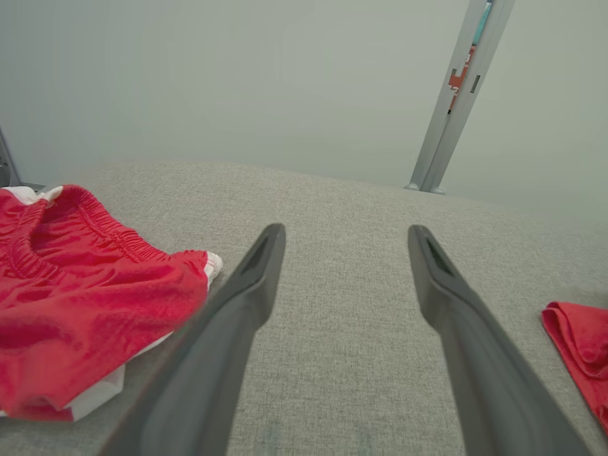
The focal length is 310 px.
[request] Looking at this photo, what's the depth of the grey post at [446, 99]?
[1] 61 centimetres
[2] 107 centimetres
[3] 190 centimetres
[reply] [1] 61 centimetres
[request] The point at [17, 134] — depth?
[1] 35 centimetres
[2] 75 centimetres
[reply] [2] 75 centimetres
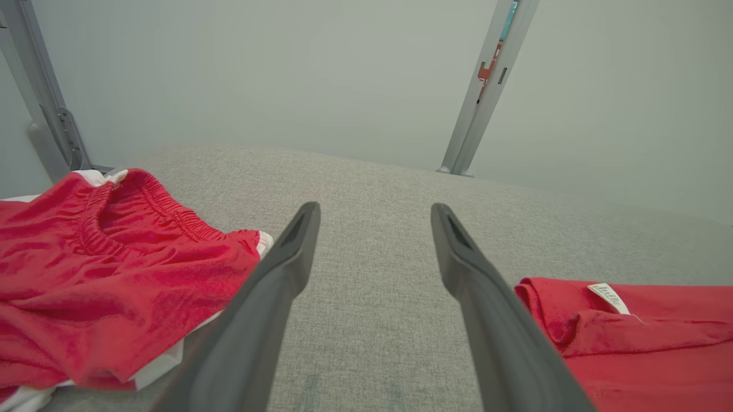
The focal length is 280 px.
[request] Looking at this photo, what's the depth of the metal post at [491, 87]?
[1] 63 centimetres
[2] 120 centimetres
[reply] [1] 63 centimetres
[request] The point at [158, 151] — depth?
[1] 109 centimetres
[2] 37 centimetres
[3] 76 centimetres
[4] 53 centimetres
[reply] [2] 37 centimetres
